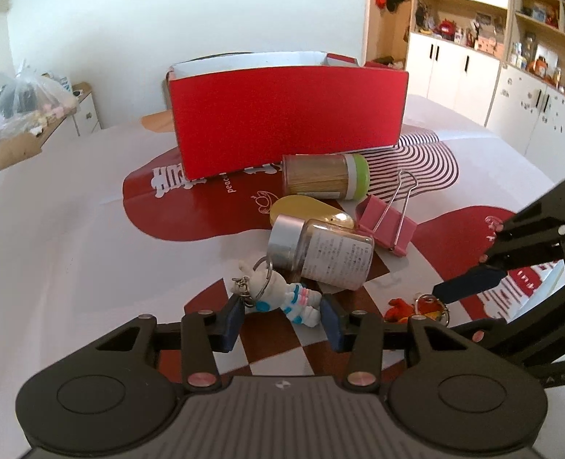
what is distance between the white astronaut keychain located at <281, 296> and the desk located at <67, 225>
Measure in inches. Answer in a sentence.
The Euclidean distance from the white astronaut keychain located at <281, 296> to the desk located at <67, 225> measures 10.1 in.
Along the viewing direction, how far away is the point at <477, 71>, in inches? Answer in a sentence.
The point at <477, 71> lies at roughly 56.6 in from the camera.
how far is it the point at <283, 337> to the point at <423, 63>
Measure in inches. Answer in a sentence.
Between the point at <283, 337> and the point at <423, 63>, the distance is 106.0 in.
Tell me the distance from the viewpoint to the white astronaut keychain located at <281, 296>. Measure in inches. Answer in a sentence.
Looking through the camera, the white astronaut keychain located at <281, 296> is about 5.8 in away.
